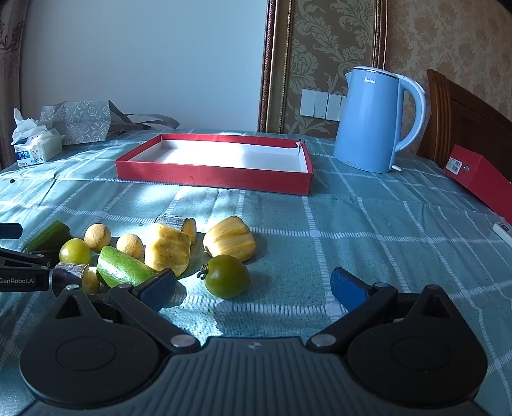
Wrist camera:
Pulled directly away from the camera, would the green tomato at <226, 276> lead the way ahead of the blue kettle?
No.

Which vertical edge of the frame is not the closest one to the blue kettle, left or right?
Left.

Trimming the image upward from its lower edge, which of the green tomato at <226, 276> or the blue kettle is the first to be trimmed off?
The green tomato.

Would choosing the green tomato at <226, 276> be an error if the request was for whichever of the green tomato at <226, 276> and the blue kettle is further left in the image?
No.

A gripper starting at the camera moves straight at a fixed speed. Which of the green tomato at <226, 276> or the blue kettle takes more time to reach?
The blue kettle.

Would making a life-size cutout of the green tomato at <226, 276> as large as the blue kettle really is require scaling it down?
No.

